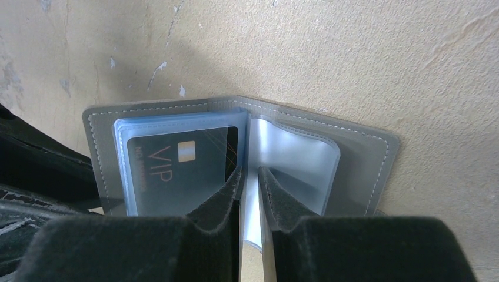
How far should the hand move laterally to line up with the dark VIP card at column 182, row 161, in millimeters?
Probably 34 millimeters to the left.
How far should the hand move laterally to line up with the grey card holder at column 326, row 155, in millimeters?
Probably 37 millimeters to the right.
